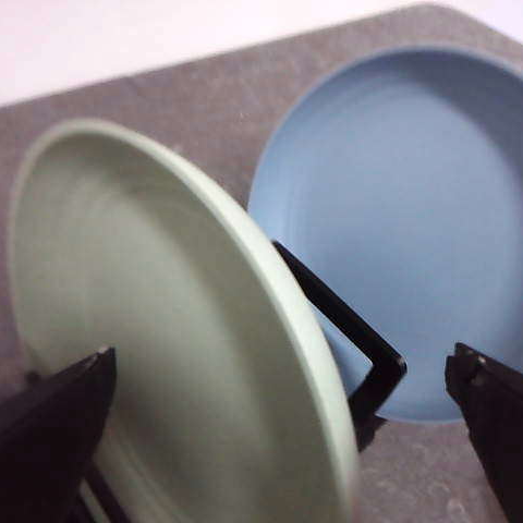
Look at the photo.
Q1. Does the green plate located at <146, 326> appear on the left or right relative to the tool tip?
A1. Looks like left.

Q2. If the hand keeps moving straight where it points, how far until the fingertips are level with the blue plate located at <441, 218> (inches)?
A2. 6.0 in ahead.

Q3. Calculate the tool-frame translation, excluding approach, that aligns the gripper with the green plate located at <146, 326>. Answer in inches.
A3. It's 2.3 in left and 1.1 in down.

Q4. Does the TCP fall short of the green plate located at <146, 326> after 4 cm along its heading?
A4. yes

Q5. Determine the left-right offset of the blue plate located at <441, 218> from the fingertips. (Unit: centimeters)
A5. 8.8 cm right, approximately.

